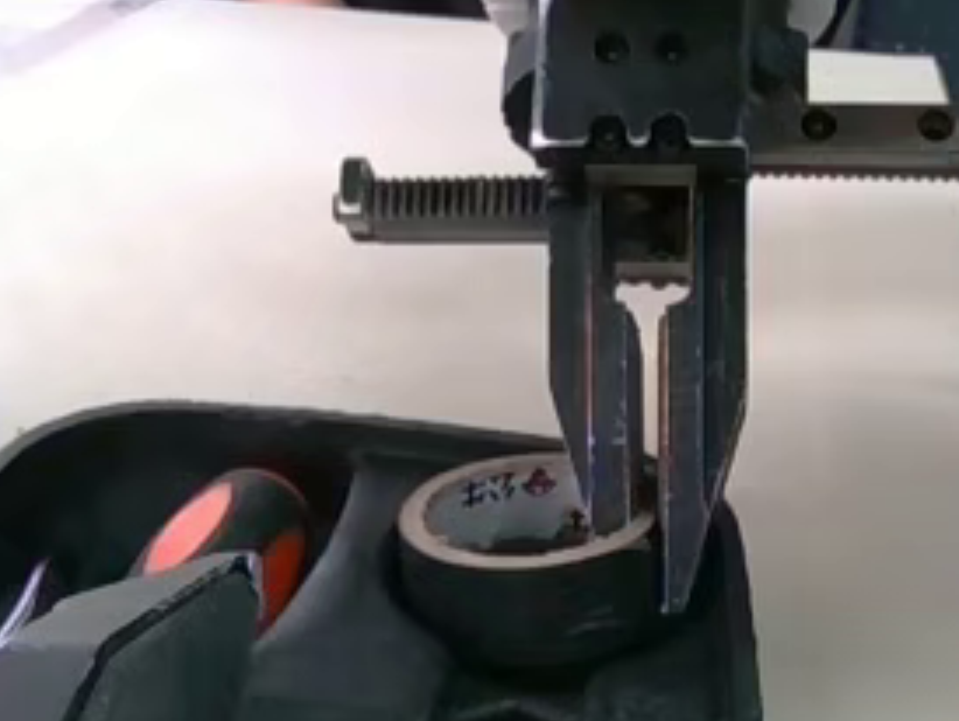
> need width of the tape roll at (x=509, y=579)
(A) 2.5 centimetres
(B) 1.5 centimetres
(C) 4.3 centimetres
(C)
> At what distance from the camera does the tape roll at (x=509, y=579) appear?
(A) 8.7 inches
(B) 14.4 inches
(A)
